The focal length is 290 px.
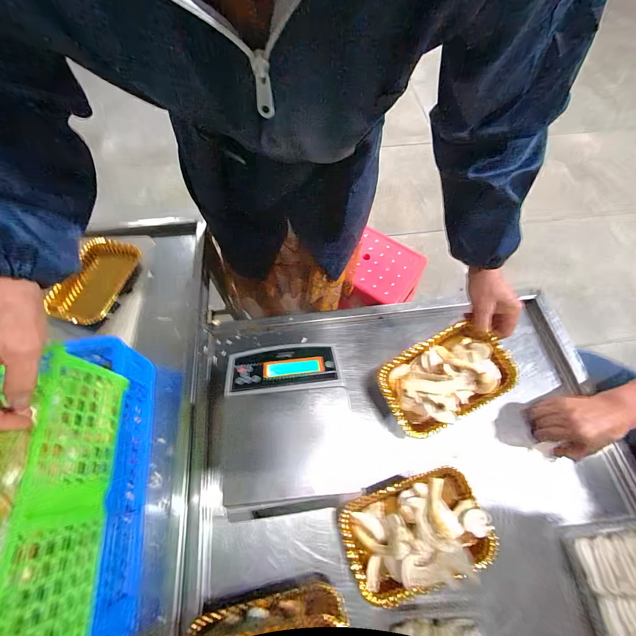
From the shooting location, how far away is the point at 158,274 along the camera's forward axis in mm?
633

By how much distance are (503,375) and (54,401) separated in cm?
57.5

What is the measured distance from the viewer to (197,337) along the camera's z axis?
543 millimetres

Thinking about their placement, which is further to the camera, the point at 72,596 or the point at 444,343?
the point at 444,343

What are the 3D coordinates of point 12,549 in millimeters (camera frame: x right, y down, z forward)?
(-263, 200, 253)

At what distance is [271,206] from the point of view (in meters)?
0.509

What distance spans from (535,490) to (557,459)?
67 millimetres

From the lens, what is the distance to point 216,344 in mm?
550

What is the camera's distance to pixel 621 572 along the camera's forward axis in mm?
391

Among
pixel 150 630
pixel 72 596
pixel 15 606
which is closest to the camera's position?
pixel 15 606

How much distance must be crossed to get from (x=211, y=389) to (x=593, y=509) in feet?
2.018

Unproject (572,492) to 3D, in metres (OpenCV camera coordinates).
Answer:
(0.384, 0.264, 0.443)

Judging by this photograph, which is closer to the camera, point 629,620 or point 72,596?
point 72,596

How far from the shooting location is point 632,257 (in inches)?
51.75

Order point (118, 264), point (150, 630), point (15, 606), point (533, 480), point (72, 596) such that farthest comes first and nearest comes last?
point (118, 264) > point (533, 480) > point (150, 630) > point (72, 596) > point (15, 606)

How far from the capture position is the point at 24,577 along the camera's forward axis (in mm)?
258

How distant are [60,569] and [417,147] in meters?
1.561

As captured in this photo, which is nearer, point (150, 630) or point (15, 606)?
point (15, 606)

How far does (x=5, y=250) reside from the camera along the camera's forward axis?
24.0 cm

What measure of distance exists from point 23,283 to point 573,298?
70.38 inches

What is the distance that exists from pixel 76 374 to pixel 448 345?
1.674 feet

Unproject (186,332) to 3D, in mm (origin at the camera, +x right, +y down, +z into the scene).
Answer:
(-249, 27, 556)

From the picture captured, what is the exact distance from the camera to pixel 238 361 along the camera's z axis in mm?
503
